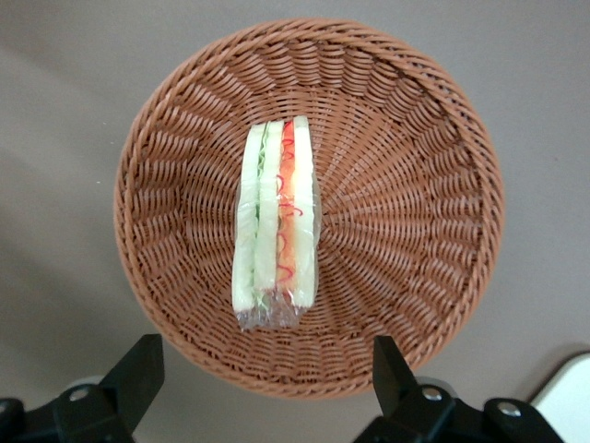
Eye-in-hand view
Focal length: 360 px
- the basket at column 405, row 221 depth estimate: 0.30 m
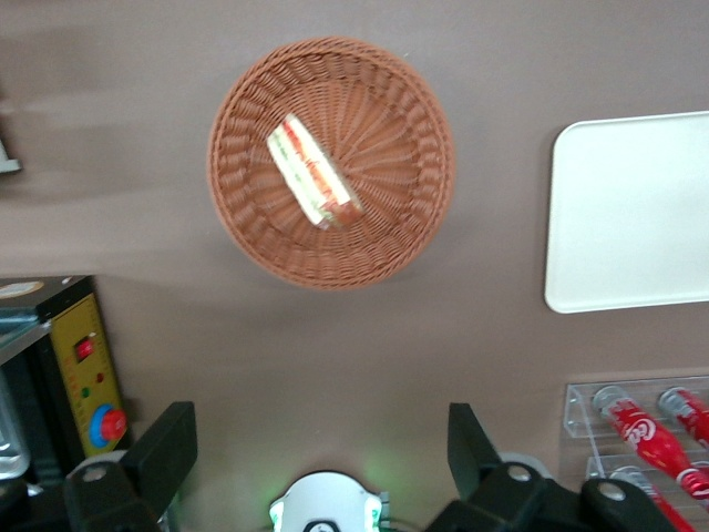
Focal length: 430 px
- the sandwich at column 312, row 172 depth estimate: 0.47 m
